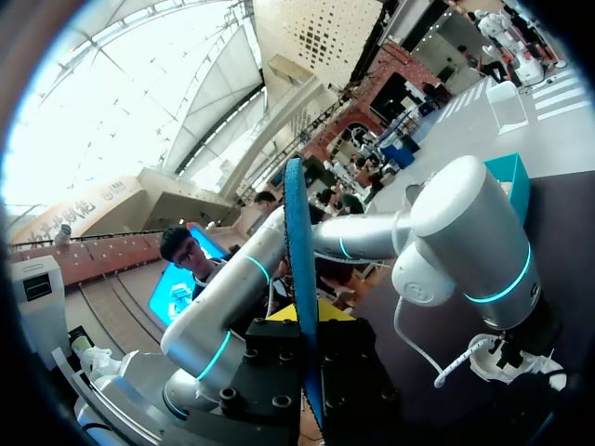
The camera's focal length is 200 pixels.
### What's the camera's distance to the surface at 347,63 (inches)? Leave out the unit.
202.4

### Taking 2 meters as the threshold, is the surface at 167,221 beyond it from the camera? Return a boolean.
True

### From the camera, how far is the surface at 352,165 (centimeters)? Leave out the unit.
578.3

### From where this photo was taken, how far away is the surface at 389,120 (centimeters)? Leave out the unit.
598.2

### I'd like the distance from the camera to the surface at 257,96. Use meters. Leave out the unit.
6.630

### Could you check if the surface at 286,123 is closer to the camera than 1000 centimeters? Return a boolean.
True

